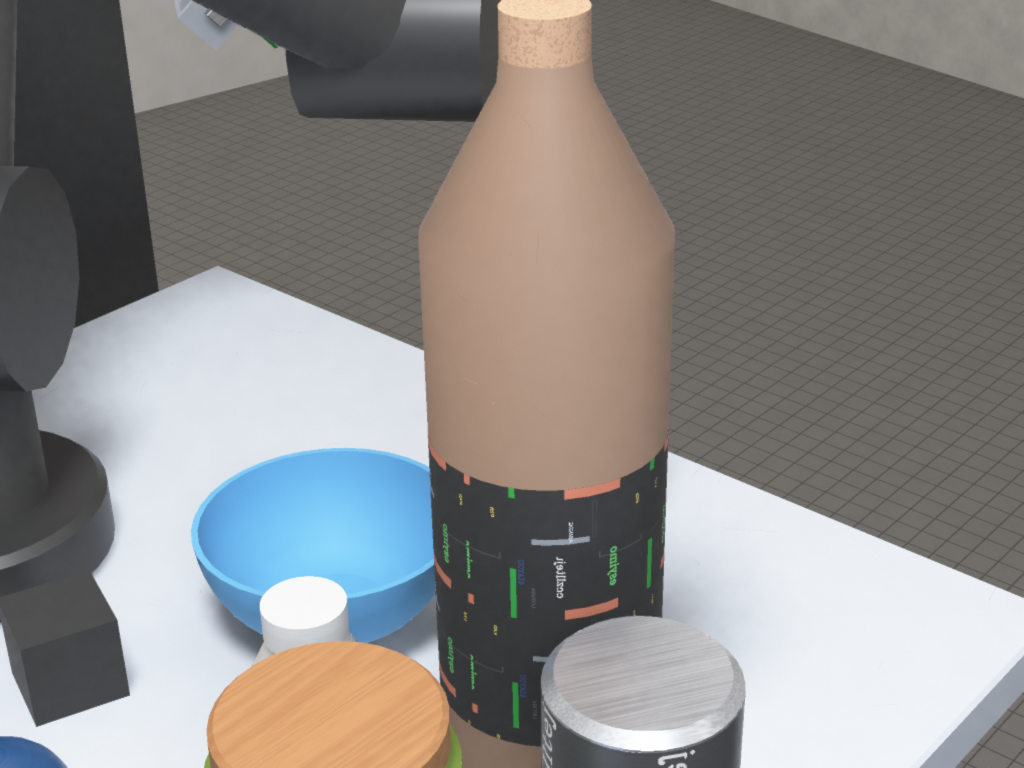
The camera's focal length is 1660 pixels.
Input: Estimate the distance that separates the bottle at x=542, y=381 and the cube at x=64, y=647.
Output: Straight-line distance, the bottle at x=542, y=381 to the cube at x=64, y=647: 26.6 centimetres.
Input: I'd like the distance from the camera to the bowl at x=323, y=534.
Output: The depth at the bowl at x=323, y=534 is 79.5 centimetres.
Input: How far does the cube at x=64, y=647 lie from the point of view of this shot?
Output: In this image, the depth of the cube at x=64, y=647 is roughly 68.9 centimetres.
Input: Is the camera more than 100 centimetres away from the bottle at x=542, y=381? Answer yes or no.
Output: no
